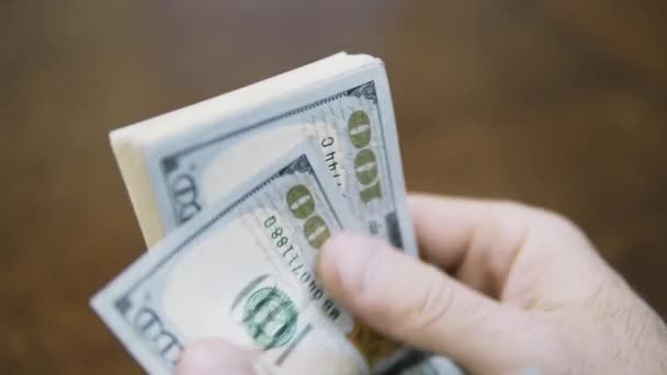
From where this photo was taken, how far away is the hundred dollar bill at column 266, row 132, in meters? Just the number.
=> 0.265
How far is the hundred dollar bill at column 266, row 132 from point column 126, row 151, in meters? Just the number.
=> 0.035
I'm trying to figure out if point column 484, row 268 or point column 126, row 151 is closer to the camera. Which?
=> point column 126, row 151
